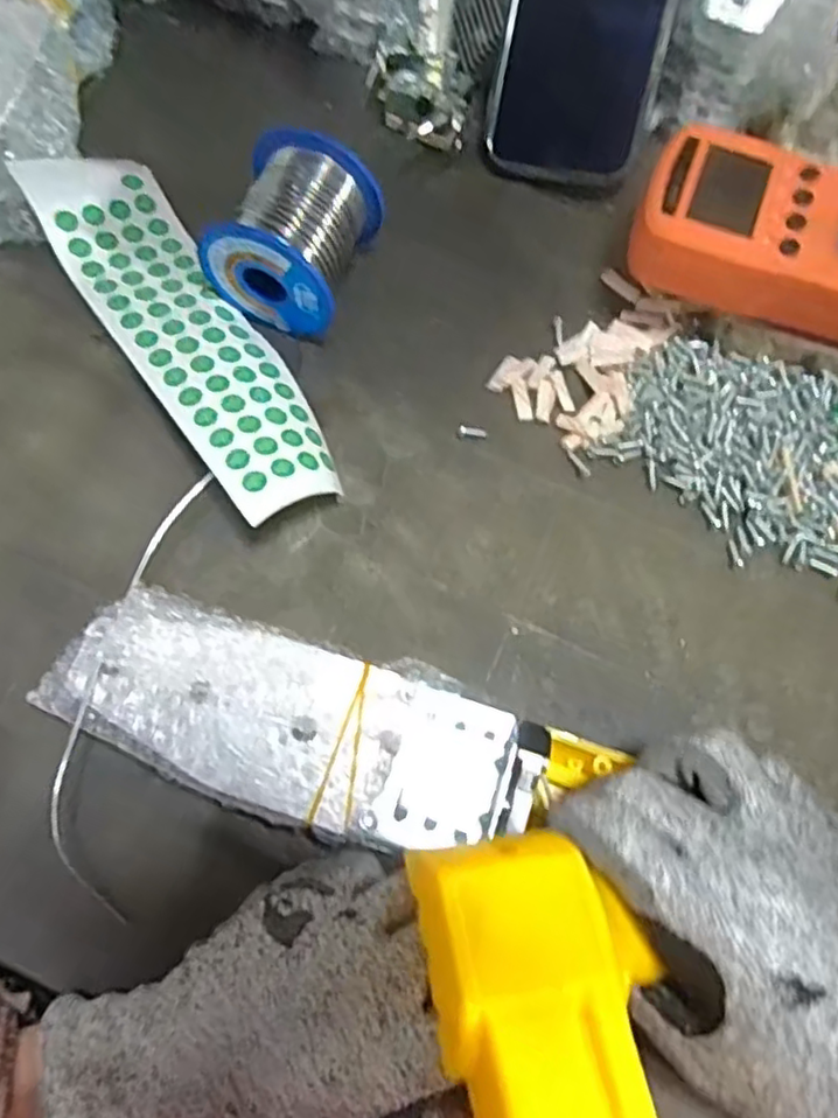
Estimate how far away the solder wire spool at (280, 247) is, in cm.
34.3
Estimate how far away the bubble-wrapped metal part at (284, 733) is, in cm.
27.2
